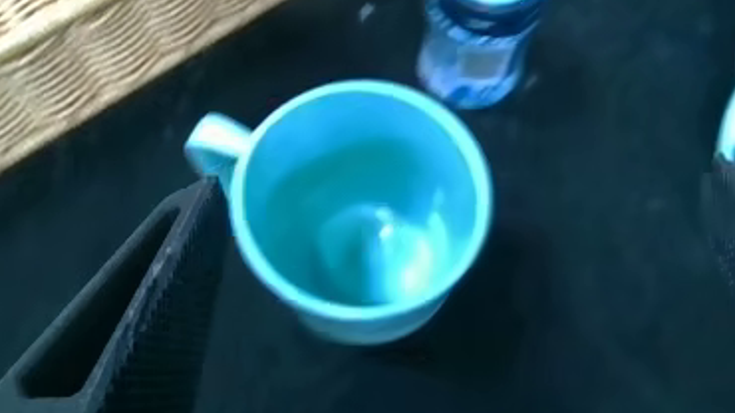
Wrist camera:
sensor-to-pixel (346, 203) distance (inches) ... 11.2
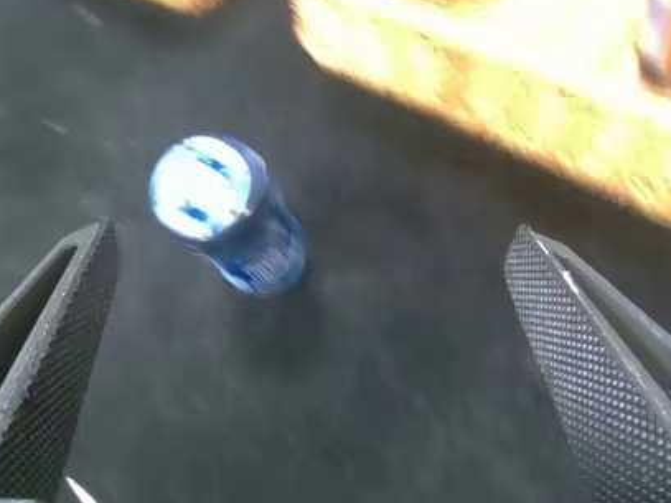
sensor-to-pixel (320, 91) distance (inches) ... 12.5
